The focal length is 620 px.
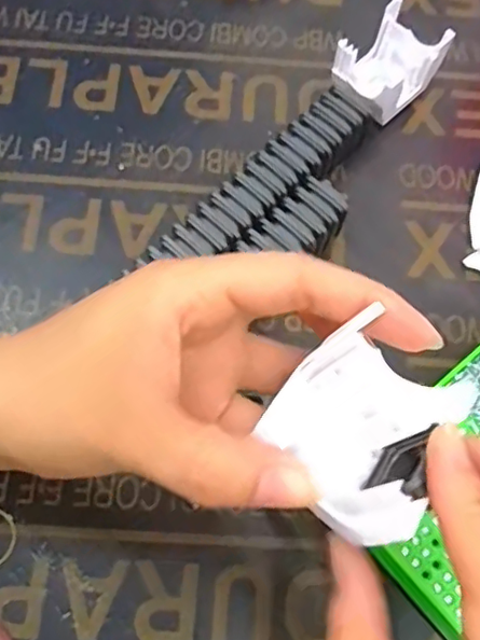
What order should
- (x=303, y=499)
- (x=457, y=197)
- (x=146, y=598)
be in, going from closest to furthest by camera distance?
(x=303, y=499) → (x=146, y=598) → (x=457, y=197)

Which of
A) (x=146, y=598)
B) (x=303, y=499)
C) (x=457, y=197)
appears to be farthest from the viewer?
(x=457, y=197)

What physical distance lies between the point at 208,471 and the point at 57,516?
169 millimetres

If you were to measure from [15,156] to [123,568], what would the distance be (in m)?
0.243

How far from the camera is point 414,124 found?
39.7cm

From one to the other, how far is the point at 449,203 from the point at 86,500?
266 mm

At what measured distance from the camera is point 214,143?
38.4 cm

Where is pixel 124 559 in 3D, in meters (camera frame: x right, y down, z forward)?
(-0.055, 0.115, 0.290)

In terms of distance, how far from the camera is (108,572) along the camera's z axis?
0.287 metres

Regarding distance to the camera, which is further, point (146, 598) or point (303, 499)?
point (146, 598)

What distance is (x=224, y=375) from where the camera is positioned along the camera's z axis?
0.223 meters

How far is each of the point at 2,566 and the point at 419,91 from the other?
35.4 centimetres

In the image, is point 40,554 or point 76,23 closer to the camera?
point 40,554

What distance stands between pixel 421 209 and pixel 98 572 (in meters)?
0.269

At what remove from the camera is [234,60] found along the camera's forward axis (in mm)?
407

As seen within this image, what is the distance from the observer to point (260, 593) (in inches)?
11.17

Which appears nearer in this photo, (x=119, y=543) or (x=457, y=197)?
(x=119, y=543)

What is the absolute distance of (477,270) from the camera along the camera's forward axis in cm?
35.8

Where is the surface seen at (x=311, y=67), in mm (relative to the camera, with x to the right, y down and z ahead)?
(45, -160, 411)

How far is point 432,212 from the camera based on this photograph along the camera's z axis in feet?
1.231

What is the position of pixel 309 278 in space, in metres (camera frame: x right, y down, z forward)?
(0.021, -0.012, 0.193)

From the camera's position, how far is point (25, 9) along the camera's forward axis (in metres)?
0.417

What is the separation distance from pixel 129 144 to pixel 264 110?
0.086 meters
